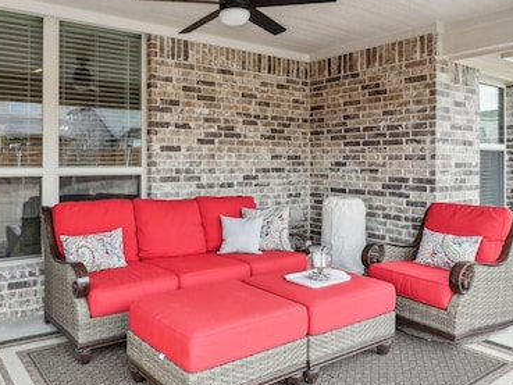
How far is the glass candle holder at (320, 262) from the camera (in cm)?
331.1
